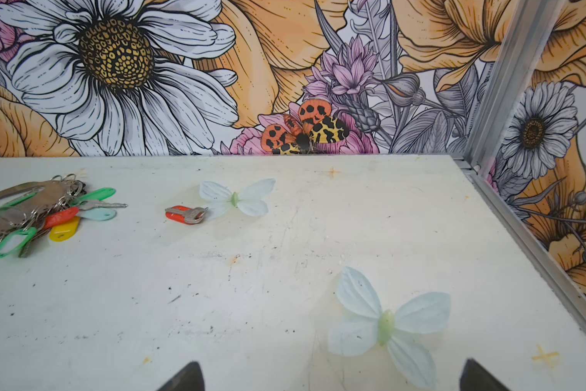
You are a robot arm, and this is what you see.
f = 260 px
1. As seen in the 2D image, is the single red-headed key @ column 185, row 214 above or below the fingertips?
above
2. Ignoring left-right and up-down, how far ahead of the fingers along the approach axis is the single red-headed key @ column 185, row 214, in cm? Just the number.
23
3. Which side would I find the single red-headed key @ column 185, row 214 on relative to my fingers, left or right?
left
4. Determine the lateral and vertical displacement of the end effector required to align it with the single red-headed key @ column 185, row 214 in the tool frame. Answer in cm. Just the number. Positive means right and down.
[-17, 4]
